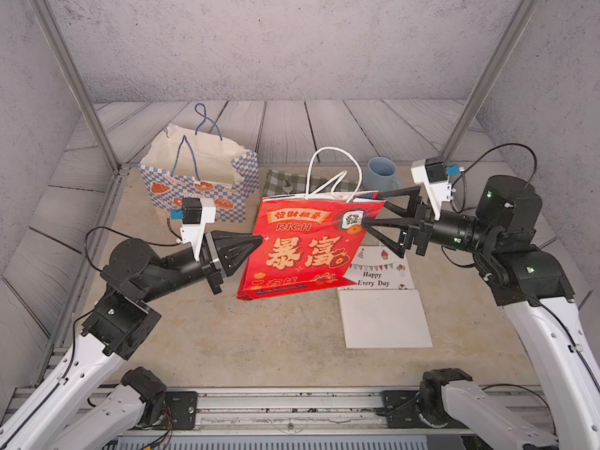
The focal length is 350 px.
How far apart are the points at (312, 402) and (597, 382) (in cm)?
52.1
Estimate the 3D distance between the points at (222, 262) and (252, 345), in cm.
40.5
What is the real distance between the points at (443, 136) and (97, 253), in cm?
118.4
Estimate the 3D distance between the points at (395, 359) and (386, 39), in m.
0.818
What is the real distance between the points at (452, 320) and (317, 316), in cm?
34.5
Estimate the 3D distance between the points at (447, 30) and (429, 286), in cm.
68.5
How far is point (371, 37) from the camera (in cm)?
93.5
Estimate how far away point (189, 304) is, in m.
0.909
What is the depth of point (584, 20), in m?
0.715
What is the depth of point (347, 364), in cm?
81.3
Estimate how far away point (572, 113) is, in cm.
74.9
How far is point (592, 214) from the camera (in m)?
0.709
